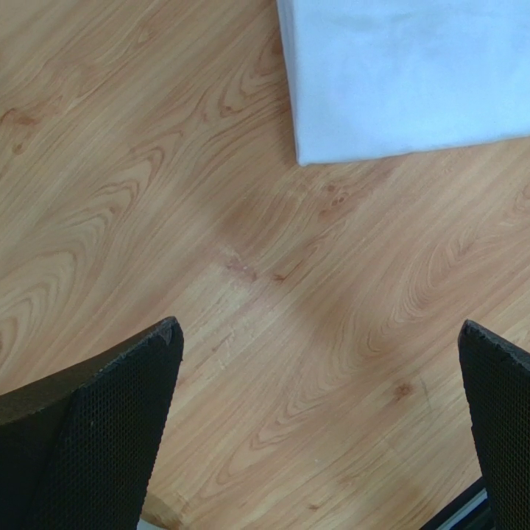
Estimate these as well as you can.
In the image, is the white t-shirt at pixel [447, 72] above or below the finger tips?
Above
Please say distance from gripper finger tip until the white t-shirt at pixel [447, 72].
About 25.3 centimetres
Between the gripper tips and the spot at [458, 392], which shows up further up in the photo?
The gripper tips
